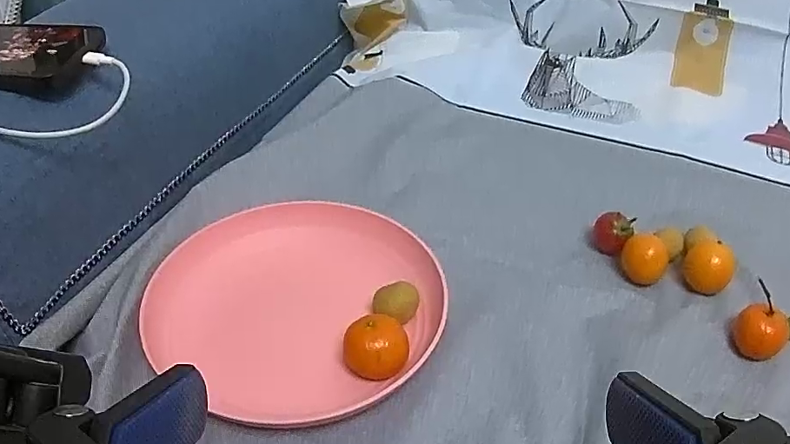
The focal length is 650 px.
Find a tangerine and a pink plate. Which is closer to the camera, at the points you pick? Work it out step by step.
Tangerine: pixel (375, 347), depth ~ 36.8 cm
Pink plate: pixel (258, 301), depth ~ 43.0 cm
Depths: 36.8 < 43.0
Answer: tangerine
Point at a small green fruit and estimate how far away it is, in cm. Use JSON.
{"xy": [395, 301], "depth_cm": 40.7}
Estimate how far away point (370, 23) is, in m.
0.733
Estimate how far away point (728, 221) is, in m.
0.494
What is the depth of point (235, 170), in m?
0.527
